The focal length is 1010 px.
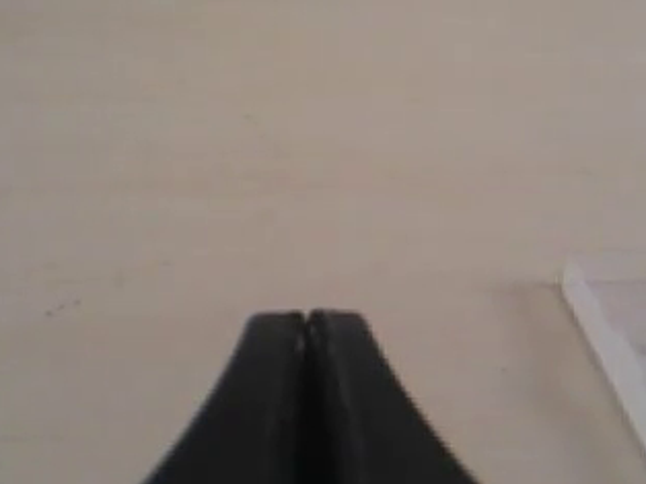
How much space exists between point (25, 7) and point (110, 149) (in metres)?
0.138

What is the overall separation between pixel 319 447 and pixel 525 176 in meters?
0.388

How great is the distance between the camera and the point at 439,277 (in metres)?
0.410

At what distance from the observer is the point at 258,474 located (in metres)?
0.084

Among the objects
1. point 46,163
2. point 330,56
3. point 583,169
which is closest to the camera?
point 46,163

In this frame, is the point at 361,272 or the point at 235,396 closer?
the point at 235,396

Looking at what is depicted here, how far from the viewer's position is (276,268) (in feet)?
1.321

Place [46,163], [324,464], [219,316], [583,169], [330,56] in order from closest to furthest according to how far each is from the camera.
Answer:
[324,464]
[219,316]
[46,163]
[583,169]
[330,56]

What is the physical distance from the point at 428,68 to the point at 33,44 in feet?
0.678

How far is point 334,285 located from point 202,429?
31.0 cm

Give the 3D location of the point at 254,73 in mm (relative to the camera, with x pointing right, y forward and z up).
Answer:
(-35, 511, 86)

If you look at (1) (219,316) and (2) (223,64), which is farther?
(2) (223,64)

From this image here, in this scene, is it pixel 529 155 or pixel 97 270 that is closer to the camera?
pixel 97 270

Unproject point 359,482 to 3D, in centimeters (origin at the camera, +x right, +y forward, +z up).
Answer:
(0.3, 8.3, -1.9)

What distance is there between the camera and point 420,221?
435mm

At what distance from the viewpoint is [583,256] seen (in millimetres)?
430

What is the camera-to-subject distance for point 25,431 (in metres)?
0.332

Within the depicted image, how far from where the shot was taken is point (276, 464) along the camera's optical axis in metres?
0.086

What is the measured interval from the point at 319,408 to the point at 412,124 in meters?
0.403

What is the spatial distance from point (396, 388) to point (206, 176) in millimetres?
349

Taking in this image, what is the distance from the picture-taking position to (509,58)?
0.554 metres

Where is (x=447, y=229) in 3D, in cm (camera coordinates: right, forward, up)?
(5.3, 43.3, 0.5)

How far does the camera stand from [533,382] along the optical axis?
14.73 inches
